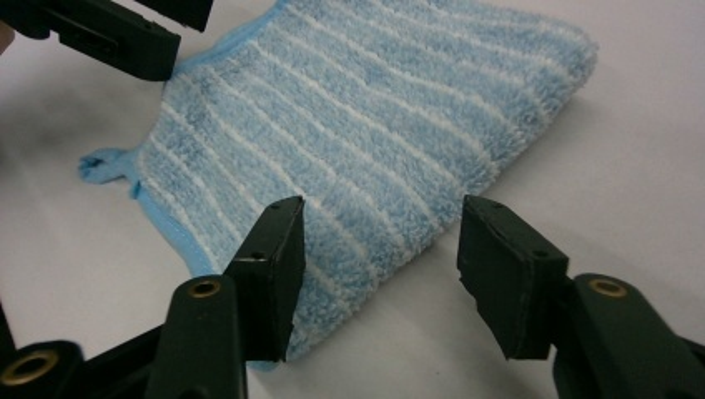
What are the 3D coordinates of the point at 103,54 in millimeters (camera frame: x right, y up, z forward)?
(-109, 65, 158)

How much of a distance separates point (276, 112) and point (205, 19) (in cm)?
7.3

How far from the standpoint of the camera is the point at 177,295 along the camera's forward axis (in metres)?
0.065

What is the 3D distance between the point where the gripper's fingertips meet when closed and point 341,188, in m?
0.024

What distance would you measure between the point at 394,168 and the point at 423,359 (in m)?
0.068

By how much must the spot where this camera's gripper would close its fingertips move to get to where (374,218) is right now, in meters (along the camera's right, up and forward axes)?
(-0.002, 0.003, 0.000)

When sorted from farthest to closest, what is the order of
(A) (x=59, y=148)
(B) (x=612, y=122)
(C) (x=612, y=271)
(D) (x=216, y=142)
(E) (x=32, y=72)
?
(E) (x=32, y=72), (A) (x=59, y=148), (D) (x=216, y=142), (B) (x=612, y=122), (C) (x=612, y=271)

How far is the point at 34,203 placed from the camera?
0.199m

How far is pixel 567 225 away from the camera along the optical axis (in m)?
0.128

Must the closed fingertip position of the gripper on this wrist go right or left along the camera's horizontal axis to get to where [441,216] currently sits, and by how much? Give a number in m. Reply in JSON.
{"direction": "right", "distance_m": 0.018}

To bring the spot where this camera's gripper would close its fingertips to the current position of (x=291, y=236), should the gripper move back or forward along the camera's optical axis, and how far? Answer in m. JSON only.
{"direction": "back", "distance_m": 0.028}

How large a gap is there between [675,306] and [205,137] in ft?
0.656

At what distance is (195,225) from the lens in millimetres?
161

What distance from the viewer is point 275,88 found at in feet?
0.614

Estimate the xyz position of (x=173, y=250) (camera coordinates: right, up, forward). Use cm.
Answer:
(-8.0, -2.2, 16.1)

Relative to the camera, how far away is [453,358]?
0.115 m

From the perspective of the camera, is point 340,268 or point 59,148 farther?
point 59,148

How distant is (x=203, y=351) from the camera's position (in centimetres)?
5.2

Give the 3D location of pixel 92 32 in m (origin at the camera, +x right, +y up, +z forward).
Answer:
(-0.109, 0.071, 0.151)

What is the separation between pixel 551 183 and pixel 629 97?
0.178ft

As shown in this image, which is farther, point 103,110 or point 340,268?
point 103,110

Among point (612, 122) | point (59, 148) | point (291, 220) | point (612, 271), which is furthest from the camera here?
point (59, 148)

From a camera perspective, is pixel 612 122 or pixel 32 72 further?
pixel 32 72

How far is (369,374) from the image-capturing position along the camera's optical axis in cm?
11.8

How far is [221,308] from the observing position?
2.40 inches

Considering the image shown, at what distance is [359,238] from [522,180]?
2.91 inches

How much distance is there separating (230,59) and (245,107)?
41 millimetres
